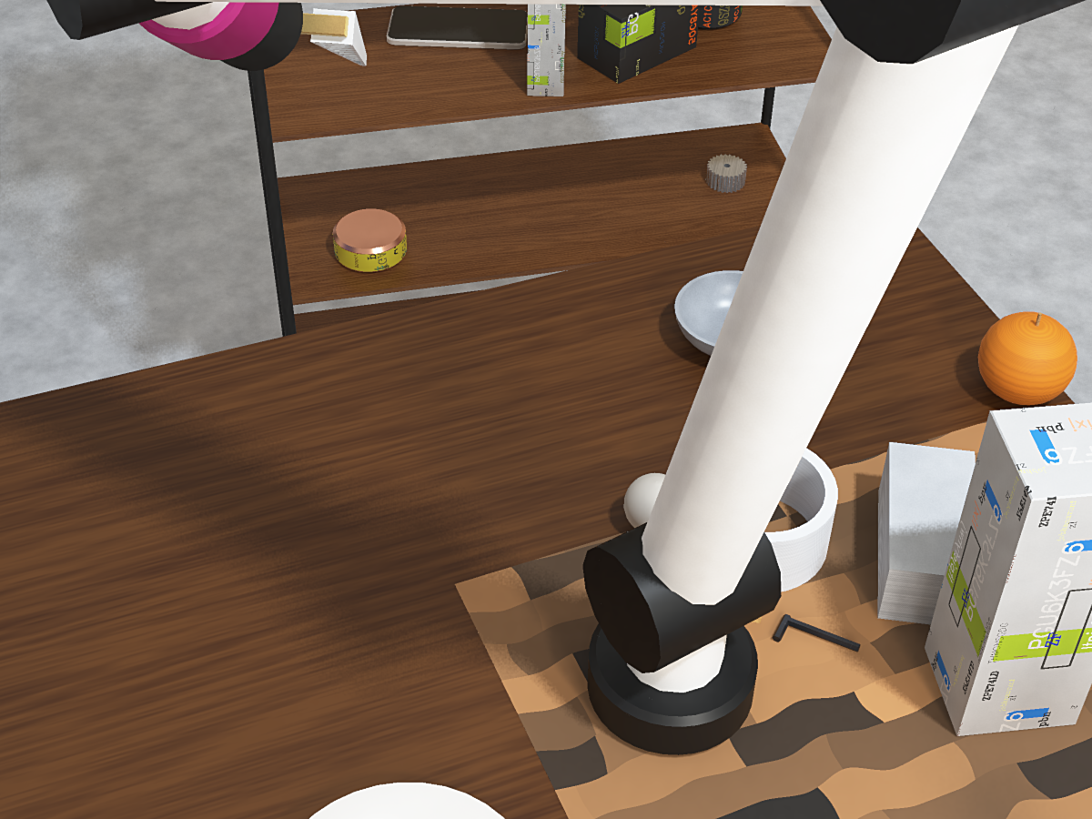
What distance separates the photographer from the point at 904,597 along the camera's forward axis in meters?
0.981

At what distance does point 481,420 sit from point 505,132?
1.859 meters

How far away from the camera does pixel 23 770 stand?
0.912m

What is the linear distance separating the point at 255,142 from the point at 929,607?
2118 mm

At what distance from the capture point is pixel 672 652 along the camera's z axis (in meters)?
0.855

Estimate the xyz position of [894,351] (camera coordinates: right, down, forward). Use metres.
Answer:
(0.251, -0.042, 1.176)

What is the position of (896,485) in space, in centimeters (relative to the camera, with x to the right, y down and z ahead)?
(21.8, 4.7, 101.6)

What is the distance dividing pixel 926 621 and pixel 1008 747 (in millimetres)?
95

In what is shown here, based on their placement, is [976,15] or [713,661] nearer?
[976,15]

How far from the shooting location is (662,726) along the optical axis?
90.2 centimetres

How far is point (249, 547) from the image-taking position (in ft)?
3.392

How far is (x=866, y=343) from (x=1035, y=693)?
13.42 inches

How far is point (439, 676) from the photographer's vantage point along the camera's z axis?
0.963 m

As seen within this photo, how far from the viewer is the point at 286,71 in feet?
5.915

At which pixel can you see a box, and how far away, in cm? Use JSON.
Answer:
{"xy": [1020, 578], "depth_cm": 84.1}

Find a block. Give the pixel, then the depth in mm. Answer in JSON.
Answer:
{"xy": [918, 526], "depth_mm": 991}

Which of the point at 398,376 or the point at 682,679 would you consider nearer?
the point at 682,679

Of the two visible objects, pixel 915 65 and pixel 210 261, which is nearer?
pixel 915 65

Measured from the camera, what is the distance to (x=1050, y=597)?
0.855 metres
